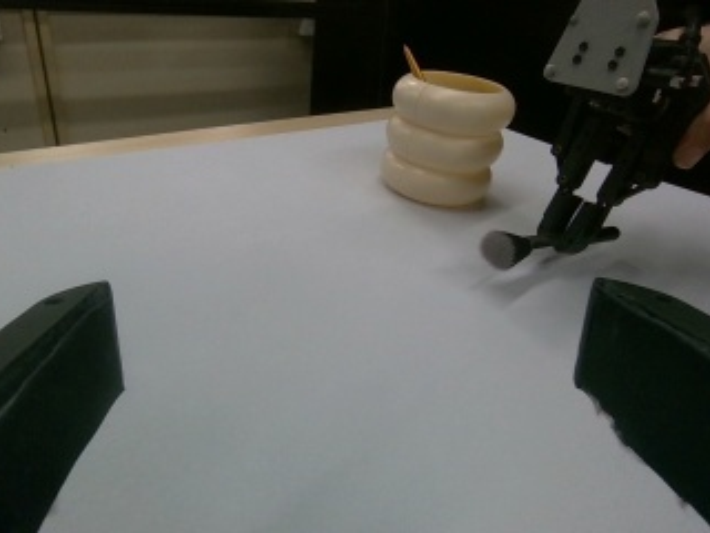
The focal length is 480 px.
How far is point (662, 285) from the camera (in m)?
0.350
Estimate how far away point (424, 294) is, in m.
0.308
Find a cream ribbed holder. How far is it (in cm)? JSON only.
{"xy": [453, 109], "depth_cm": 37.5}
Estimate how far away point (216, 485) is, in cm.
18.6
